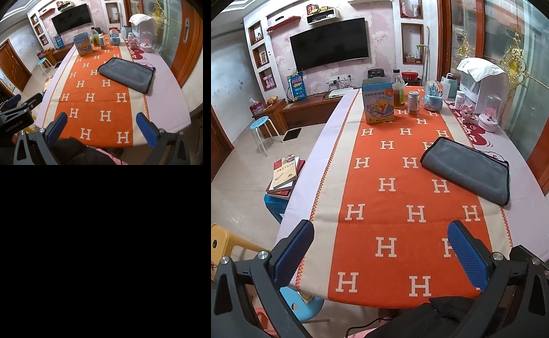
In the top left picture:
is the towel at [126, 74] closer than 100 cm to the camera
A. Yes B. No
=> A.
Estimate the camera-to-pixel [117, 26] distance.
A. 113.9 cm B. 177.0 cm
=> B.
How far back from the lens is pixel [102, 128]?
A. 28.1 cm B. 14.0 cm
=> A.
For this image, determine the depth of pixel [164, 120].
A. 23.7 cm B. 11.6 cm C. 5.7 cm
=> A.
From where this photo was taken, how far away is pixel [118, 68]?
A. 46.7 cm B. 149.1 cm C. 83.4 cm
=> A.
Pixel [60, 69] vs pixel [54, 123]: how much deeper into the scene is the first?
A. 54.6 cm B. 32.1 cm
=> A.
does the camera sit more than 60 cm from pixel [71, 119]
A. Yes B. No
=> B.
